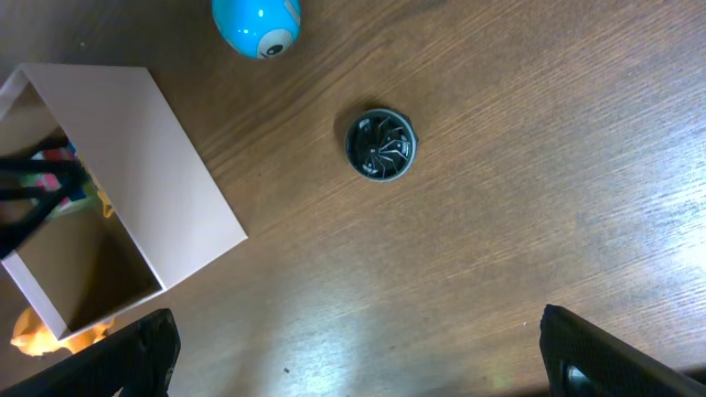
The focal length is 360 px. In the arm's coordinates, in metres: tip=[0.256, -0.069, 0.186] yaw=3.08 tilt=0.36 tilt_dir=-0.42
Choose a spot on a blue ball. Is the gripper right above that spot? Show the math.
Blue ball: pixel (256, 22)
Spot straight below the gripper: (437, 170)
Gap right in the picture: about -0.115 m
Gap up in the picture: about 0.100 m
Picture right, in the arm's axes = (cos(yaw), sin(yaw)) = (cos(3.08), sin(3.08)) = (-0.998, 0.062)
Picture up, in the arm's axes = (-sin(yaw), cos(yaw)) = (-0.062, -0.998)
Move = gap right * picture right + gap up * picture up = -0.115 * (-0.998, 0.062) + 0.100 * (-0.062, -0.998) = (0.109, -0.107) m
Target = tip + move = (0.256, -0.069) + (0.109, -0.107) = (0.365, -0.176) m
Distance to move = sqrt(0.109^2 + (-0.107)^2) = 0.153 m
Lined up (within 0.02 m)? 0.153 >= 0.02, so no
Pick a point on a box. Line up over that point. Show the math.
Box: pixel (96, 263)
Spot straight below the gripper: (437, 170)
Gap right in the picture: about -0.361 m
Gap up in the picture: about -0.129 m
Picture right, in the arm's axes = (cos(yaw), sin(yaw)) = (cos(3.08), sin(3.08)) = (-0.998, 0.062)
Picture up, in the arm's axes = (-sin(yaw), cos(yaw)) = (-0.062, -0.998)
Move = gap right * picture right + gap up * picture up = -0.361 * (-0.998, 0.062) + (-0.129) * (-0.062, -0.998) = (0.368, 0.106) m
Target = tip + move = (0.256, -0.069) + (0.368, 0.106) = (0.624, 0.037) m
Distance to move = sqrt(0.368^2 + 0.106^2) = 0.383 m
Lined up before the move (within 0.02 m)? 0.383 >= 0.02, so no
